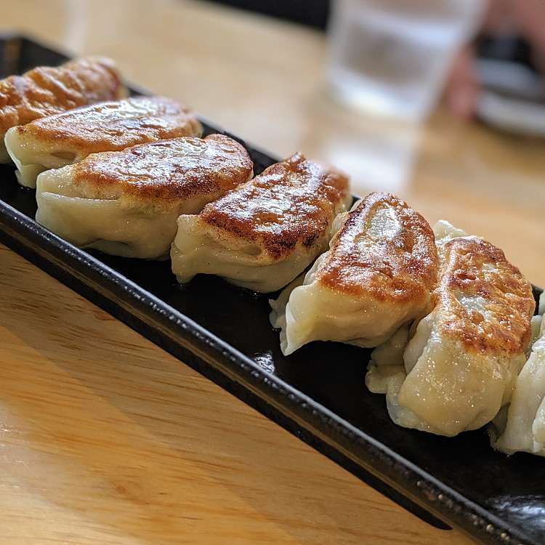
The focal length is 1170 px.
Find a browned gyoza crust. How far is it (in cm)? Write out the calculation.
Location: (114, 124)
Endpoints: (19, 134), (195, 117)
Span in the image = √((195 − 19)² + (134 − 117)²) = 177 px
Actual span ≈ 6.8 cm
Distance from the camera = focal length × actual span ÷ span in the image = 1170 × 6.8 ÷ 177 = 44.9 cm
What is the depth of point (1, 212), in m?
0.413
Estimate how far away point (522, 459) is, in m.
0.380
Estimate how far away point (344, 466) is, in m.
0.386
